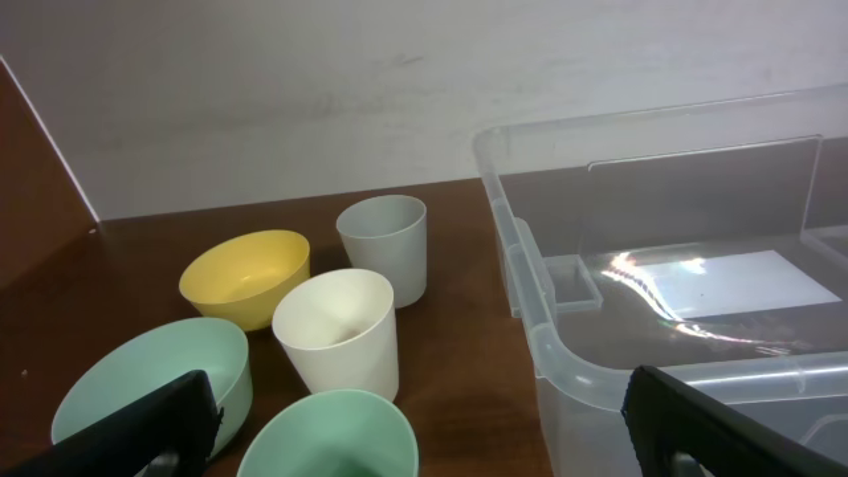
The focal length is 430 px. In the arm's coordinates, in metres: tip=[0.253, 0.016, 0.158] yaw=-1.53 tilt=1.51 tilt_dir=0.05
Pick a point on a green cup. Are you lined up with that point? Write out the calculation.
Green cup: pixel (339, 435)
Where the gripper would land if lowered straight down: below the picture
Gap right in the picture: about -0.056 m
Gap up in the picture: about 0.071 m
Picture right, in the arm's axes = (cos(yaw), sin(yaw)) = (cos(-1.53), sin(-1.53)) = (0.041, -0.999)
Picture up, in the arm's axes = (-sin(yaw), cos(yaw)) = (0.999, 0.041)
Move = gap right * picture right + gap up * picture up = -0.056 * (0.041, -0.999) + 0.071 * (0.999, 0.041) = (0.069, 0.059) m
New position = tip + move = (0.253, 0.016) + (0.069, 0.059) = (0.322, 0.075) m
Distance to move = sqrt(0.069^2 + 0.059^2) = 0.091 m
Lined up (within 0.02 m)? 0.091 >= 0.02, so no
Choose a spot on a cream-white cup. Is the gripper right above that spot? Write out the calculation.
Cream-white cup: pixel (334, 316)
Where the gripper would land if lowered straight down: below the picture
Gap right in the picture: about -0.080 m
Gap up in the picture: about 0.175 m
Picture right, in the arm's axes = (cos(yaw), sin(yaw)) = (cos(-1.53), sin(-1.53)) = (0.041, -0.999)
Picture up, in the arm's axes = (-sin(yaw), cos(yaw)) = (0.999, 0.041)
Move = gap right * picture right + gap up * picture up = -0.080 * (0.041, -0.999) + 0.175 * (0.999, 0.041) = (0.172, 0.087) m
New position = tip + move = (0.253, 0.016) + (0.172, 0.087) = (0.425, 0.103) m
Distance to move = sqrt(0.172^2 + 0.087^2) = 0.193 m
Lined up (within 0.02 m)? 0.193 >= 0.02, so no
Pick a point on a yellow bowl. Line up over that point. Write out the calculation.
Yellow bowl: pixel (236, 280)
Where the gripper would land if lowered straight down: below the picture
Gap right in the picture: about -0.216 m
Gap up in the picture: about 0.298 m
Picture right, in the arm's axes = (cos(yaw), sin(yaw)) = (cos(-1.53), sin(-1.53)) = (0.041, -0.999)
Picture up, in the arm's axes = (-sin(yaw), cos(yaw)) = (0.999, 0.041)
Move = gap right * picture right + gap up * picture up = -0.216 * (0.041, -0.999) + 0.298 * (0.999, 0.041) = (0.289, 0.228) m
New position = tip + move = (0.253, 0.016) + (0.289, 0.228) = (0.542, 0.244) m
Distance to move = sqrt(0.289^2 + 0.228^2) = 0.368 m
Lined up before moving (within 0.02 m)? 0.368 >= 0.02, so no
